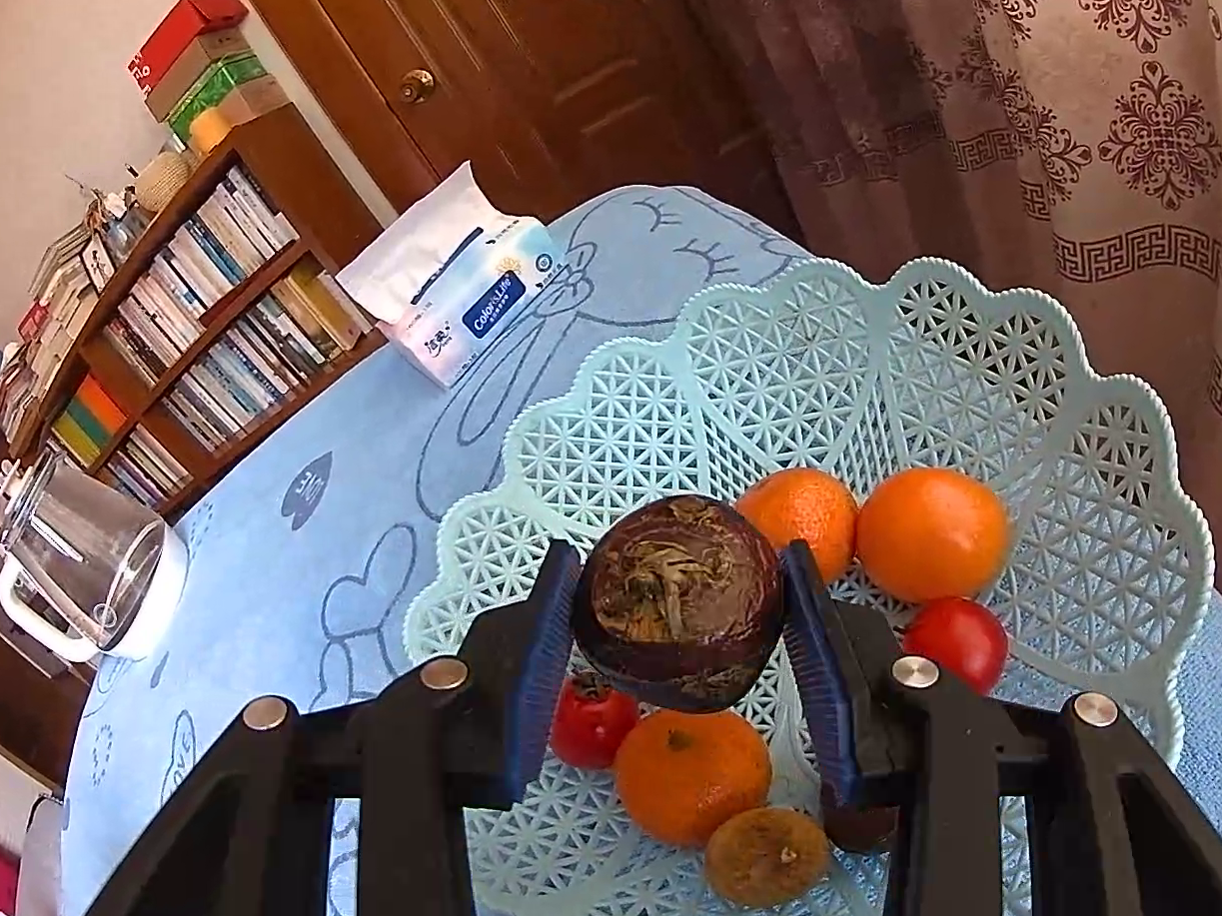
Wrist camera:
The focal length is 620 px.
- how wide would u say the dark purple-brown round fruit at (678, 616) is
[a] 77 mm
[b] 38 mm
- b
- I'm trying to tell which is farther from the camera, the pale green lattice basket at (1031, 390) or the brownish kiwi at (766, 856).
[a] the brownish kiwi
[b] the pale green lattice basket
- b
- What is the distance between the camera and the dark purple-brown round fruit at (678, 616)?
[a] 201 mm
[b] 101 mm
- b
